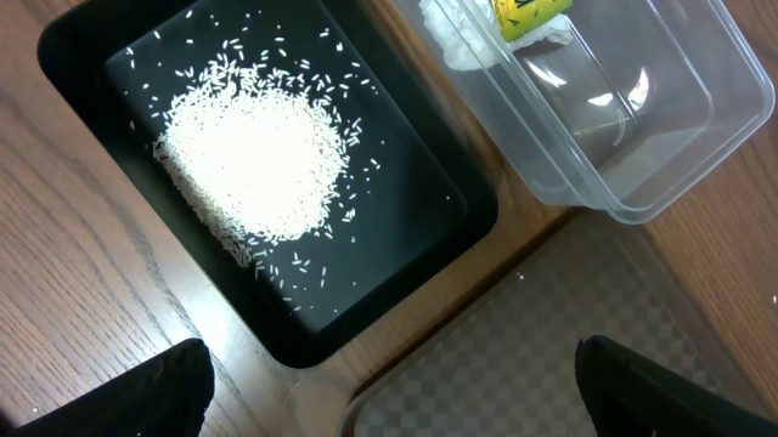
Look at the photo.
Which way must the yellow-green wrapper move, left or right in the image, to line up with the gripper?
Left.
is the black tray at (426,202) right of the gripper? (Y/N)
Y.
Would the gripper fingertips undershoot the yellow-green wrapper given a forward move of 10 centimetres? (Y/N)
Y.
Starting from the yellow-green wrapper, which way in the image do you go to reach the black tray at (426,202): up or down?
Down.
